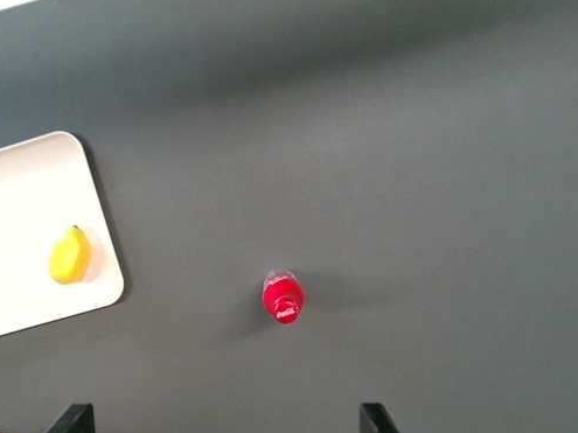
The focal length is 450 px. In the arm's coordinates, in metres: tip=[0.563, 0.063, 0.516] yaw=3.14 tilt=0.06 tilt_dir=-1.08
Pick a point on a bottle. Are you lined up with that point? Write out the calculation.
Bottle: pixel (283, 298)
Going straight down, the gripper lands at: (256, 267)
Error right in the picture ≈ 0.033 m
Error up in the picture ≈ -0.021 m
Picture right, in the arm's axes = (cos(yaw), sin(yaw)) = (cos(3.14), sin(3.14)) = (-1.000, 0.002)
Picture up, in the arm's axes = (-sin(yaw), cos(yaw)) = (-0.002, -1.000)
Move = error right × picture right + error up × picture up = 0.033 × (-1.000, 0.002) + (-0.021) × (-0.002, -1.000) = (-0.033, 0.021) m
Target = tip + move = (0.563, 0.063) + (-0.033, 0.021) = (0.530, 0.084) m
Distance to move = √((-0.033)² + 0.021²) = 0.039 m
Lined up (within 0.02 m)? 0.039 ≥ 0.02, so no
